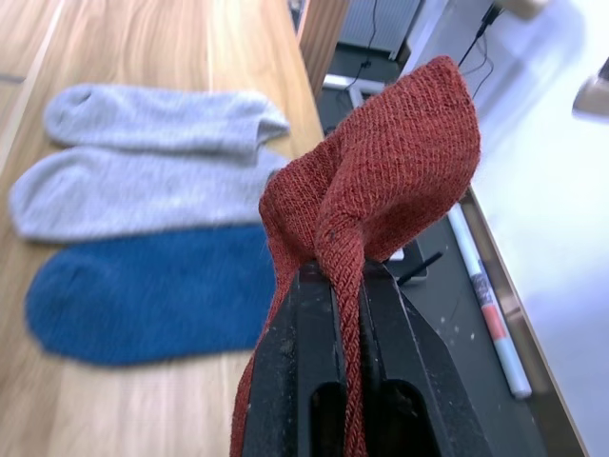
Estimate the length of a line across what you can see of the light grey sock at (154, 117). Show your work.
Real span ≈ 19.2 cm
Edges: (47, 108), (288, 129)
Span in the image = √((288 - 47)² + (129 - 108)²) = 242 px
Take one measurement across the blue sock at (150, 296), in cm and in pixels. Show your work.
Real span ≈ 8.1 cm
Edges: (143, 236), (158, 360)
Span in the image = √((158 - 143)² + (360 - 236)²) = 125 px
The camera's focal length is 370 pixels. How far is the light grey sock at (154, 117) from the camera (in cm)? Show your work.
Distance from the camera = focal length × real span / span in the image = 370 × 19.2 / 242 = 29.4 cm
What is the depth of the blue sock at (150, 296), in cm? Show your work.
Distance from the camera = focal length × real span / span in the image = 370 × 8.1 / 125 = 24.0 cm
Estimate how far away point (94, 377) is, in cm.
20.3
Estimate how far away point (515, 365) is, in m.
1.135
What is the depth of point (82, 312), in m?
0.207
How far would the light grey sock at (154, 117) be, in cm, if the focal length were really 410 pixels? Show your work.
Distance from the camera = focal length × real span / span in the image = 410 × 19.2 / 242 = 32.5 cm
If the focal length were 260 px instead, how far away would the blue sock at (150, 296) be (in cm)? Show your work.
Distance from the camera = focal length × real span / span in the image = 260 × 8.1 / 125 = 16.8 cm
